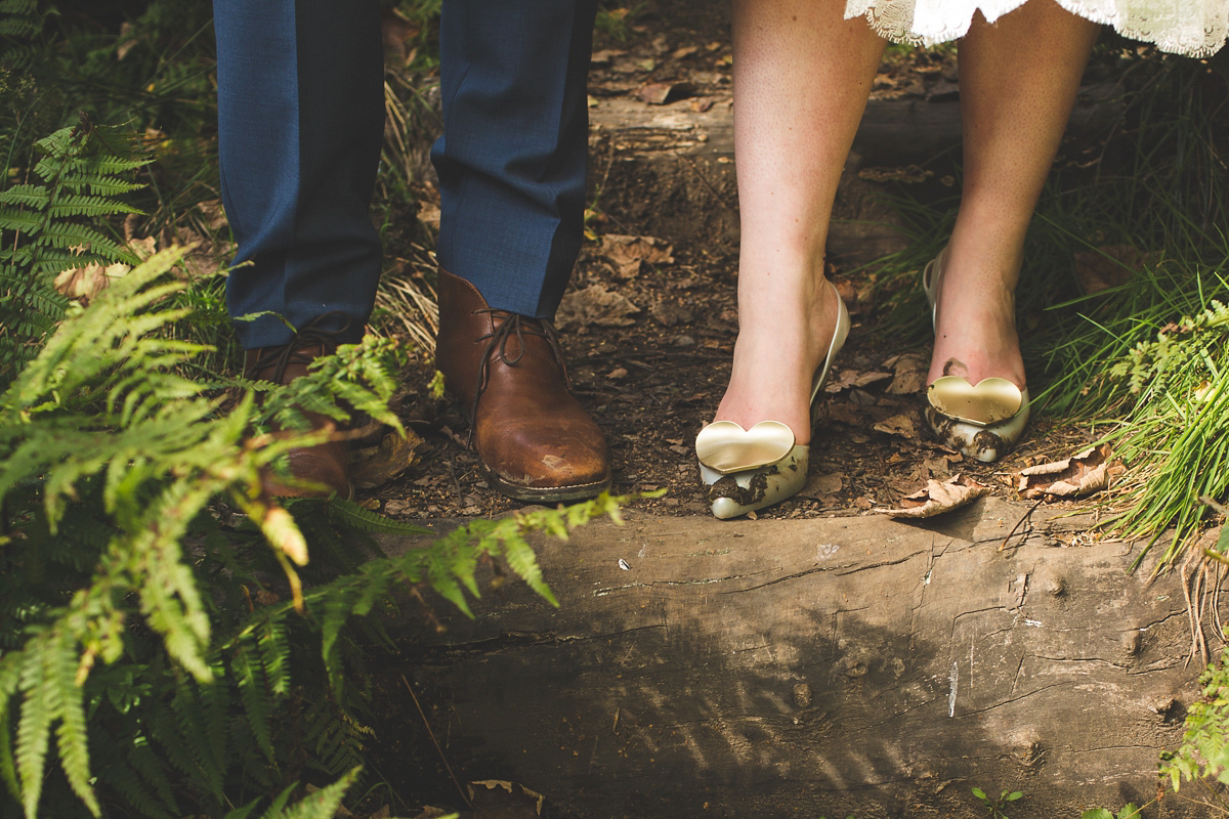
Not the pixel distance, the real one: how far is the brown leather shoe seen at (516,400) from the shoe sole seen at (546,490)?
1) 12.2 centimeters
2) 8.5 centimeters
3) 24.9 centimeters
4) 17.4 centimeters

2

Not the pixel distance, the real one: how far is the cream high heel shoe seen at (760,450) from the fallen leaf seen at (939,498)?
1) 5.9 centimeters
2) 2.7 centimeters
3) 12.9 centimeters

3

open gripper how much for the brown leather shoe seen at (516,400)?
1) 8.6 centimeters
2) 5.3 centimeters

1

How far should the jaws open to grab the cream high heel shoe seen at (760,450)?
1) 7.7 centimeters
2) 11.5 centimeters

1

